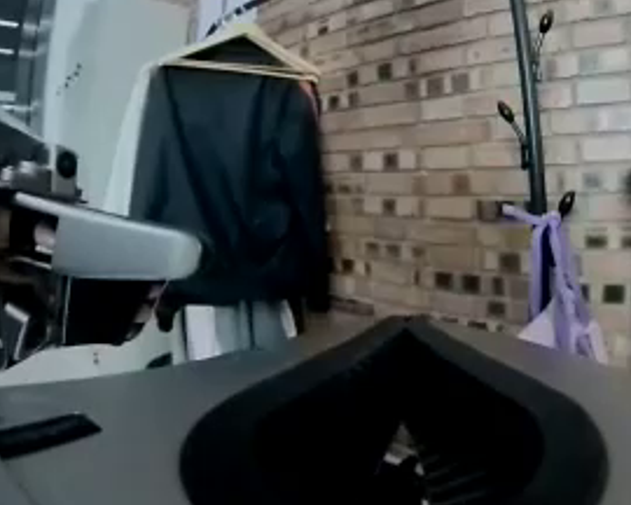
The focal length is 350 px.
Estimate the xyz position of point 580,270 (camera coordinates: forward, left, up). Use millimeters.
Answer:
(629, -543, -71)

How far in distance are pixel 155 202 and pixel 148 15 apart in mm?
1140

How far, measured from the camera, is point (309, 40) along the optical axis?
0.999 m

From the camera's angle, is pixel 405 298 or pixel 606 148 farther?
pixel 405 298

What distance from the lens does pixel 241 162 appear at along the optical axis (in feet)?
3.087

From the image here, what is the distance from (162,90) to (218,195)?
313 mm

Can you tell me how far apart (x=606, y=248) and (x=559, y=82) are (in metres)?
0.368

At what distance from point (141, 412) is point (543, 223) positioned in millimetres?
510

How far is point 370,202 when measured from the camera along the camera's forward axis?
972mm

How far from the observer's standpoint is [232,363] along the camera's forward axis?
0.298 ft

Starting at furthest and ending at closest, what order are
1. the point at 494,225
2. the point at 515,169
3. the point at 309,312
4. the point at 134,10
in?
the point at 134,10
the point at 309,312
the point at 494,225
the point at 515,169

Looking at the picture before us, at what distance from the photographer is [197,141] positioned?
904 mm

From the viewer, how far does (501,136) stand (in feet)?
2.201

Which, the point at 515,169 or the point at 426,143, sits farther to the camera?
the point at 426,143

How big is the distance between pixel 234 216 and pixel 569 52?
902mm

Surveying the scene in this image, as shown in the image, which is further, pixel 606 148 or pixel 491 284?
pixel 491 284

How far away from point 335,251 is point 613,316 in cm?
76.4

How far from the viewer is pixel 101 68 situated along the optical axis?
133.5 centimetres

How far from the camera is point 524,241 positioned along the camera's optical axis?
701 mm

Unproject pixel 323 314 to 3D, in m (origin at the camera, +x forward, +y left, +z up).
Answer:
(1.204, -0.024, -0.201)

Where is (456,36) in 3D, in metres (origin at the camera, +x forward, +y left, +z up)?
(0.672, -0.319, 0.499)

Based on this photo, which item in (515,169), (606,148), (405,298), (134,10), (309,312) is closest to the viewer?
(606,148)

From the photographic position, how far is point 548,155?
0.611m
